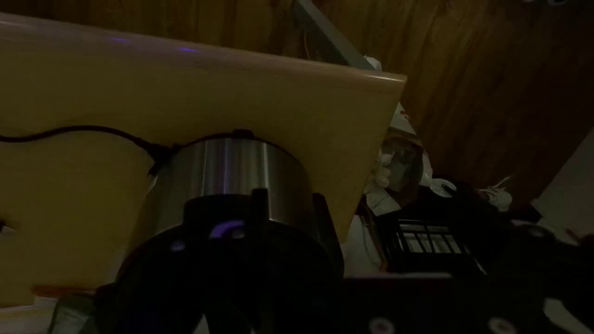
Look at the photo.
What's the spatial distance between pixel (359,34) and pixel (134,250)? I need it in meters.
1.215 m
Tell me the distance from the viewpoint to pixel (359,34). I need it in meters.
1.339 m
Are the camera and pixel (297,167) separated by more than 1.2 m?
no
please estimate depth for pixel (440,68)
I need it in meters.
1.486 m
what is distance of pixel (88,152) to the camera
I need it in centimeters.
52.6 cm
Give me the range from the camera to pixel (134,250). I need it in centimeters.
38.1 cm
